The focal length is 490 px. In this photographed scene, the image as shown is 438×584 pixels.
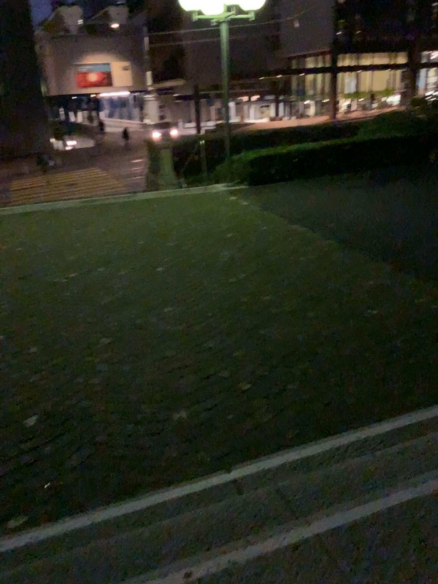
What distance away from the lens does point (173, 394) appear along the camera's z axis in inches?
124

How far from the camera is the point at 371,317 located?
13.2ft

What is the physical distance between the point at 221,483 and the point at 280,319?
2.07 meters

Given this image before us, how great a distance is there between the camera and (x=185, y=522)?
6.01 ft

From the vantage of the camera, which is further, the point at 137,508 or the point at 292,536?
the point at 137,508

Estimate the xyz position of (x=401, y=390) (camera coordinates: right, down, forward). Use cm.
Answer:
(114, 65, 301)

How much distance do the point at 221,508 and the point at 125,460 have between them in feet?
2.86

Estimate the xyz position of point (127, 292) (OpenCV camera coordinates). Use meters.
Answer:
(-0.92, 0.06, 4.94)

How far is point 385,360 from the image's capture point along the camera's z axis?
3355mm

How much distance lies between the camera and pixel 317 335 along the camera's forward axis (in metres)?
3.79

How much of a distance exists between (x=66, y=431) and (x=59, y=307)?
1.98 metres

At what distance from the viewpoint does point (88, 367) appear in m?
3.52

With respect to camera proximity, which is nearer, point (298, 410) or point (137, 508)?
point (137, 508)

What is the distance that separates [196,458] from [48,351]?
177 cm

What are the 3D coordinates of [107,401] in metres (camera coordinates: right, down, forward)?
(-0.71, 0.74, 3.10)

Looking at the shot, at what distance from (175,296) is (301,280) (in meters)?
1.28

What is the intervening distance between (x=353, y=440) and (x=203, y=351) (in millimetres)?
1596

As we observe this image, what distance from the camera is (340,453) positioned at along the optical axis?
231cm

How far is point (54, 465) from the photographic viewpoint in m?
2.56

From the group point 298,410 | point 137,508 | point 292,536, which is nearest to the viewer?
point 292,536

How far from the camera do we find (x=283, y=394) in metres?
3.07

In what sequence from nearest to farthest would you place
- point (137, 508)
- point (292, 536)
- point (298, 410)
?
point (292, 536), point (137, 508), point (298, 410)
